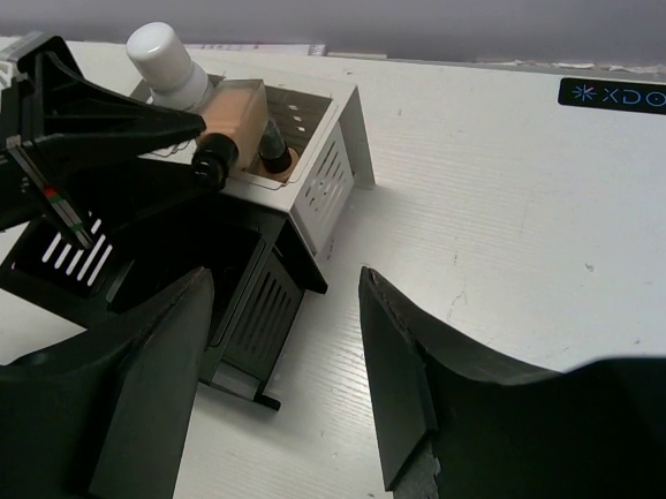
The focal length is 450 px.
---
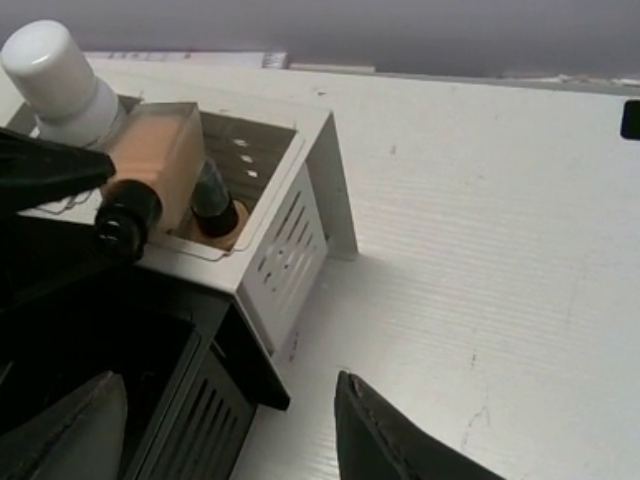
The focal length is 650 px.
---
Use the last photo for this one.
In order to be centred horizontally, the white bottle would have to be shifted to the right.
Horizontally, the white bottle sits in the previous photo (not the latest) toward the left.
